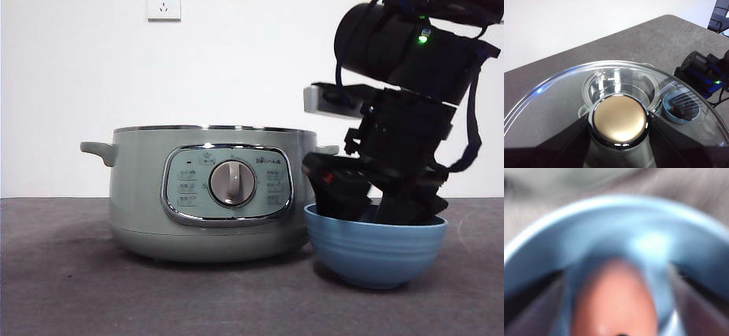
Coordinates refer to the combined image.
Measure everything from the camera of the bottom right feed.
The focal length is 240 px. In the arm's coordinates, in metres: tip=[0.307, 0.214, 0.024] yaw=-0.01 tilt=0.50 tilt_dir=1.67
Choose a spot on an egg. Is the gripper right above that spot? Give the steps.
Egg: pixel (613, 307)
Going straight down, the gripper lands at: (618, 274)
Error right in the picture ≈ -0.001 m
Error up in the picture ≈ -0.013 m
Picture right, in the arm's axes = (cos(yaw), sin(yaw)) = (cos(-0.01), sin(-0.01)) = (1.000, -0.010)
Picture up, in the arm's axes = (-sin(yaw), cos(yaw)) = (0.010, 1.000)
Move = error right × picture right + error up × picture up = -0.001 × (1.000, -0.010) + (-0.013) × (0.010, 1.000) = (-0.001, -0.013) m
Goal = tip + move = (0.307, 0.214) + (-0.001, -0.013) = (0.306, 0.201) m
Distance to move = √((-0.001)² + (-0.013)²) = 0.013 m
Lined up (within 0.02 m)? 0.013 < 0.02, so yes
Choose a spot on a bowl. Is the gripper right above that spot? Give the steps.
Bowl: pixel (530, 260)
Going straight down, the gripper lands at: (618, 274)
Error right in the picture ≈ -0.037 m
Error up in the picture ≈ 0.007 m
Picture right, in the arm's axes = (cos(yaw), sin(yaw)) = (cos(-0.01), sin(-0.01)) = (1.000, -0.010)
Picture up, in the arm's axes = (-sin(yaw), cos(yaw)) = (0.010, 1.000)
Move = error right × picture right + error up × picture up = -0.037 × (1.000, -0.010) + 0.007 × (0.010, 1.000) = (-0.037, 0.007) m
Goal = tip + move = (0.307, 0.214) + (-0.037, 0.007) = (0.270, 0.221) m
Distance to move = √((-0.037)² + 0.007²) = 0.038 m
Lined up (within 0.02 m)? 0.038 ≥ 0.02, so no
